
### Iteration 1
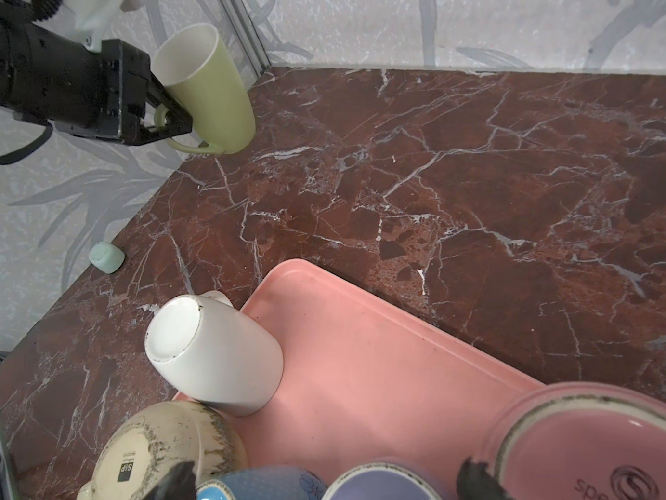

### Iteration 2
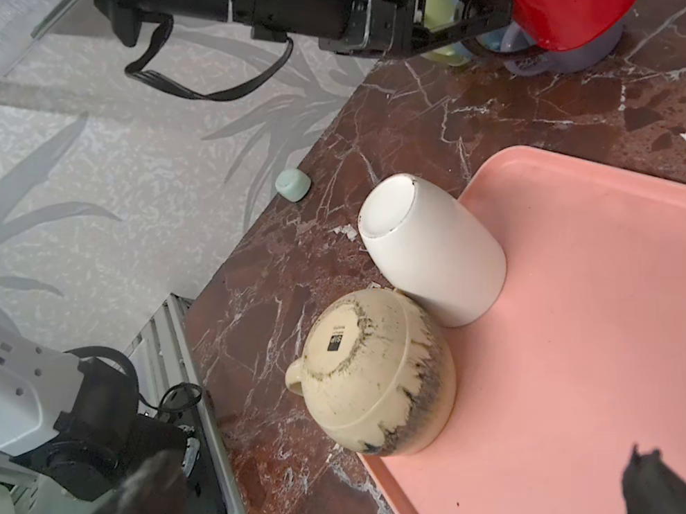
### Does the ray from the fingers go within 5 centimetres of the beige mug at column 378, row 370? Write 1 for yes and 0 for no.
0

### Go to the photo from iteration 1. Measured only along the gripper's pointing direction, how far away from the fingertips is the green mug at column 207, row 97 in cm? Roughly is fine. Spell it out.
Thirty-two centimetres.

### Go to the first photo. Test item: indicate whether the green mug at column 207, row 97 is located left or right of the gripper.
Left.

